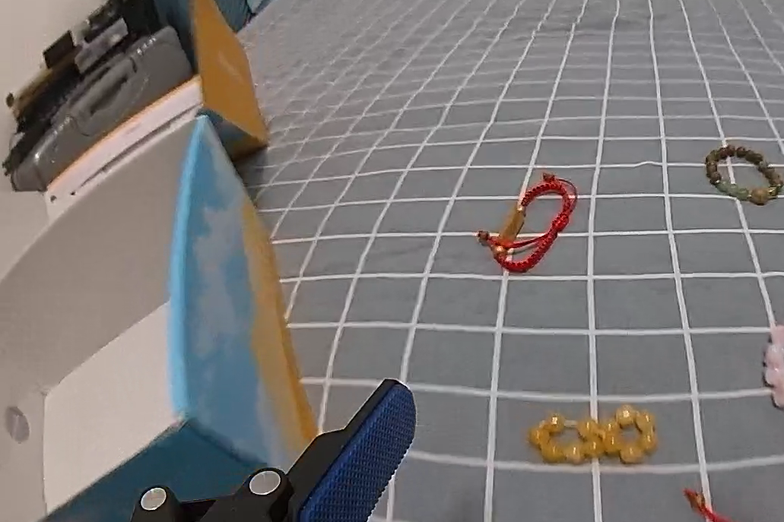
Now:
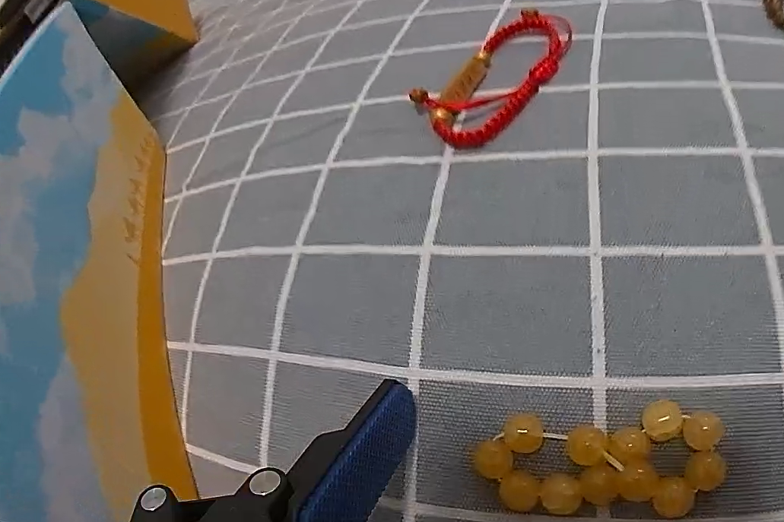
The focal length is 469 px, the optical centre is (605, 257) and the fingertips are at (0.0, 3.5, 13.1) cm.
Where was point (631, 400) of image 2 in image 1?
[610, 406]
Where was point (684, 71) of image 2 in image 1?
[646, 223]
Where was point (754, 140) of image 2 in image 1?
[684, 268]
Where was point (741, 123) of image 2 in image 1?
[677, 257]
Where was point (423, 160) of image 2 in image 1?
[490, 277]
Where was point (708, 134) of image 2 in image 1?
[657, 265]
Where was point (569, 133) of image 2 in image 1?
[576, 264]
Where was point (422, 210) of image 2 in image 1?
[493, 307]
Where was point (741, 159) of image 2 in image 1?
[675, 280]
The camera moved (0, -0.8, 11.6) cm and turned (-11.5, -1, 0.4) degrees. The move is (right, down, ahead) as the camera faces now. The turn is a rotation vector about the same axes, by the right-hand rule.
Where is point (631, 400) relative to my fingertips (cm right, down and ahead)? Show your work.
Match in image 1: (610, 406)
Lens distortion: small
Without the rotation = (610, 406) rotated by (11.5, 1, -0.4) degrees = (619, 307)
Parallax in y = 307 - 400 = -93 px
Pixels from centre = 307 - 257 = 50 px
Depth = (focal length · move down - pixels from centre · move ahead) / parallax = (469 · (-0.8) - 50 · 11.6) / (-93) = (-375.2 - 580) / (-93) = -955.2 / (-93) = 10.3 cm
Right of the camera = (x - centre x) · depth / focal length = (631 - 605) · 10.3 / 469 = 0.6 cm
Down from the camera = (y - centre y) · depth / focal length = (400 - 257) · 10.3 / 469 = 3.1 cm
From the fingertips = (right, down, depth) - fingertips = (0.6, 3.1, 10.3) - (0.0, 3.5, 13.1) = (0.6, -0.4, -2.8) cm
Between the fingers? maybe
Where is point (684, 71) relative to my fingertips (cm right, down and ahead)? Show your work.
Match in image 1: (646, 223)
Lens distortion: too large to triangulate
Estimated depth ≈ 17.1 cm
Right of the camera ≈ 3.1 cm
Down from the camera ≈ -7.2 cm
From the fingertips = (right, down, depth) - fingertips = (3.1, -7.2, 17.1) - (0.0, 3.5, 13.1) = (3.1, -10.7, 4.0) cm
Between the fingers? no
